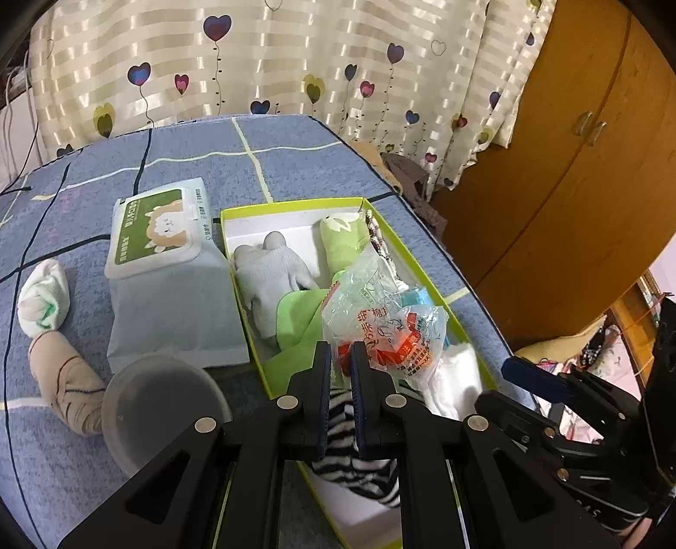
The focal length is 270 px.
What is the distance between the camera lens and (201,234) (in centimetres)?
14.6

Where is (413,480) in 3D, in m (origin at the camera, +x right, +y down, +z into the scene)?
(0.017, 0.046, 0.045)

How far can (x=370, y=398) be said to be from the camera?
79 mm

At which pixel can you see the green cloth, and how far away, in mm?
[295,317], 162 mm

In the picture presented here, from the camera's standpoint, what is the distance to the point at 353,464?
109 millimetres

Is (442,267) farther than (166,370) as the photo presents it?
Yes

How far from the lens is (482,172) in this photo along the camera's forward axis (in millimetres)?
815

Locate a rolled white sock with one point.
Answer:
(40, 295)

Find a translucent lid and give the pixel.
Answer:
(162, 407)

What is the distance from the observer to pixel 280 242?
189 mm

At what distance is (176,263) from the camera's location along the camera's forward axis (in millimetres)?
127

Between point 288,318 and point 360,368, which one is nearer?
point 360,368

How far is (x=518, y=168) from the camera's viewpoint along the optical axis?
69.5cm

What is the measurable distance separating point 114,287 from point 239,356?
8.5 cm

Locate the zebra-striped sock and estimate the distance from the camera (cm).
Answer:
[351,458], 11.0 cm

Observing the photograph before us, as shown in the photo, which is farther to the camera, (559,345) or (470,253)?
(470,253)

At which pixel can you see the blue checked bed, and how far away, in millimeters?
[188,143], 339 millimeters

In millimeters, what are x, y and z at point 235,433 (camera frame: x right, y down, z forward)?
(-31, 47, 65)

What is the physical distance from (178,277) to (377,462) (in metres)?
0.144

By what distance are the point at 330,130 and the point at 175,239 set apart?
41.3cm

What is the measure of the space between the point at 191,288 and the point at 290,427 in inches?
3.90

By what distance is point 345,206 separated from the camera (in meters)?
0.275

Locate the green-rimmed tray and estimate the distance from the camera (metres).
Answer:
(295, 204), 0.245 metres
